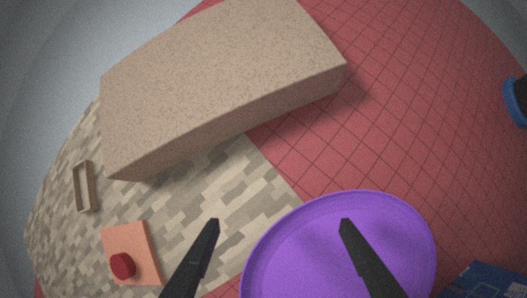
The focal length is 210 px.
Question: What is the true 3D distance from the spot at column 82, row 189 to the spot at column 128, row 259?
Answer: About 13.6 cm

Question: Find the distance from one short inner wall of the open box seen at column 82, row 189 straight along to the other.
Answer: About 6.6 cm

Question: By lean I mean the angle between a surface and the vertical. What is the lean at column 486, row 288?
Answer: About 0 degrees

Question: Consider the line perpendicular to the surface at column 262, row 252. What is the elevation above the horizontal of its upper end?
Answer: About 61 degrees

